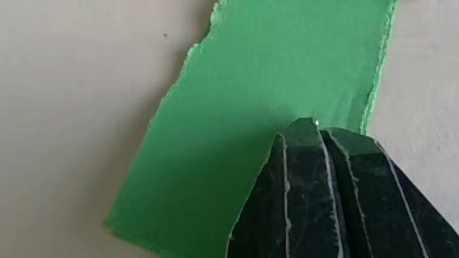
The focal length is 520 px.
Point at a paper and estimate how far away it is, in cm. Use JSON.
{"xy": [262, 96], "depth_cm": 11.1}
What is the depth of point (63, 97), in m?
0.106
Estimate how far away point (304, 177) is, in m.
0.074
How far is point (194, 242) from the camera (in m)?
0.098
